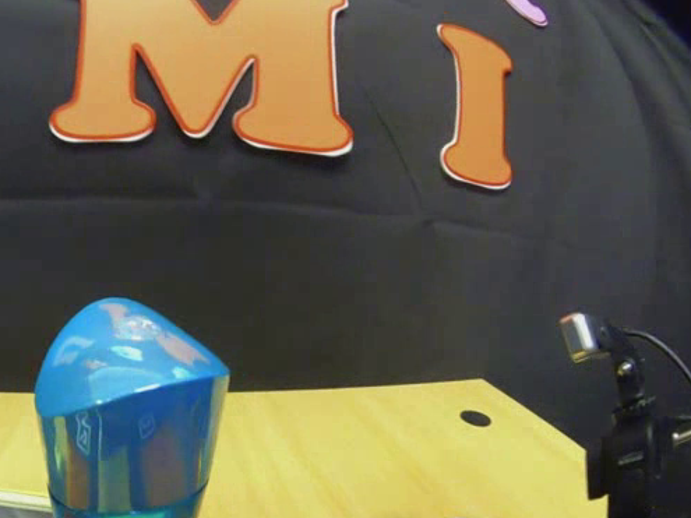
Depth estimate for pixel (x=34, y=245), please.
(A) 28.5 inches
(B) 18.4 inches
(C) 44.2 inches
-> B
Could you estimate how far pixel (x=171, y=355) is from the camera?
(A) 2.8 inches
(B) 2.0 inches
-> A
Verify: pixel (x=496, y=247) has smaller depth from the camera than the blue bottle @ (x=126, y=464).
(A) No
(B) Yes
-> A
